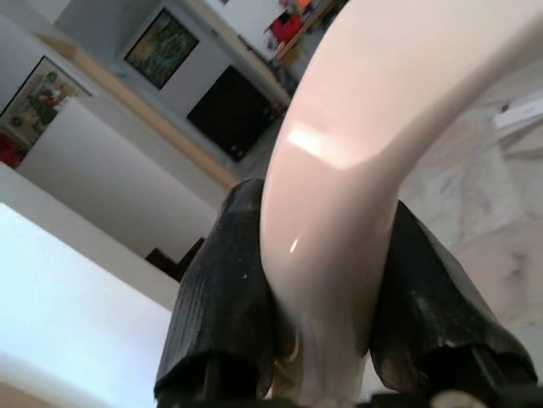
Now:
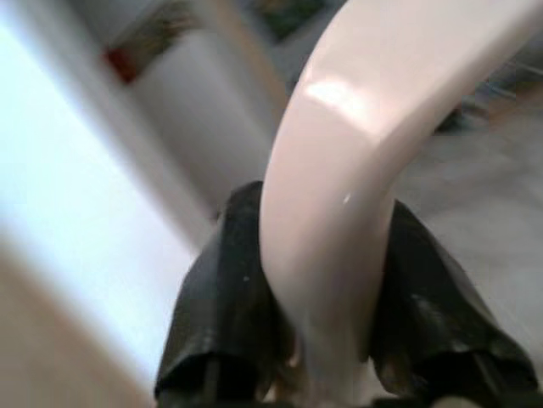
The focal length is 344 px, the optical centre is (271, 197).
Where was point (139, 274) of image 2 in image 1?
[78, 310]
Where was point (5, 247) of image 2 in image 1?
out of view
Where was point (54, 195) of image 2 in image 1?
out of view
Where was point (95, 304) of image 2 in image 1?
[41, 356]
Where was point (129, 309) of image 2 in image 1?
[77, 348]
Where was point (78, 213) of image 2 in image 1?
[5, 275]
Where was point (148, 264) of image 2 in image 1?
[85, 299]
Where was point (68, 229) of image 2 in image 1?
out of view
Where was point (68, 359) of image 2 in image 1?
out of view
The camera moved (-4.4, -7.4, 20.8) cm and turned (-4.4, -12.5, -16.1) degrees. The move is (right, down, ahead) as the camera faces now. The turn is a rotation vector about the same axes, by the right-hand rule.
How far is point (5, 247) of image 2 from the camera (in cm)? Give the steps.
Match in image 1: out of view, so can't triangulate
Estimated depth ≈ 83.5 cm
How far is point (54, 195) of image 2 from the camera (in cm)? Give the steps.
Match in image 1: out of view, so can't triangulate
Estimated depth ≈ 75.1 cm
